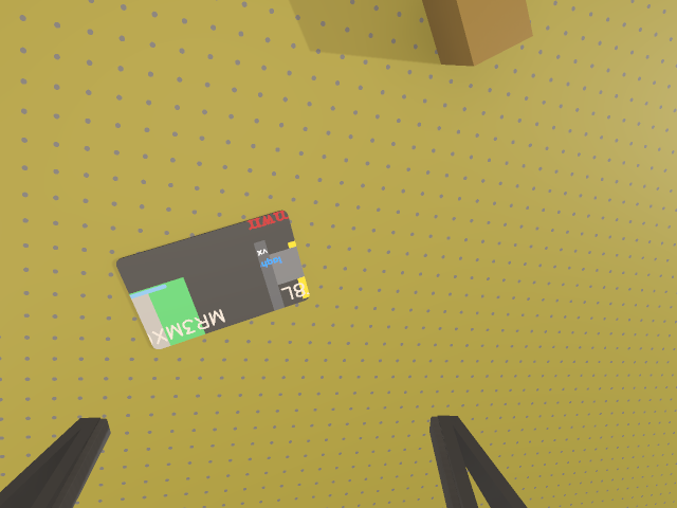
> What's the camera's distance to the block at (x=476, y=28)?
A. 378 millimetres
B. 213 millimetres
B
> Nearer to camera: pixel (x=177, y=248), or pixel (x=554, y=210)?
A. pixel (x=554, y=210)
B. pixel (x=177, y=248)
B
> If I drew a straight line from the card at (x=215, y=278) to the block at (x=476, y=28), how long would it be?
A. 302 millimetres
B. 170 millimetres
B
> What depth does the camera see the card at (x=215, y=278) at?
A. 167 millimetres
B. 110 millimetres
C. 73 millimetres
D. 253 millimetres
D
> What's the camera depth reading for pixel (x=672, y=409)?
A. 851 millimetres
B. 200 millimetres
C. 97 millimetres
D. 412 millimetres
D
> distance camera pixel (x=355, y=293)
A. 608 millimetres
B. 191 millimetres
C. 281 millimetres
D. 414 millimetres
C
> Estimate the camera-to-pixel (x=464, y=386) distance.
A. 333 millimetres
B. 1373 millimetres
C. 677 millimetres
A
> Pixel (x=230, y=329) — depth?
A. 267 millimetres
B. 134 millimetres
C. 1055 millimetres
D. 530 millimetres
A
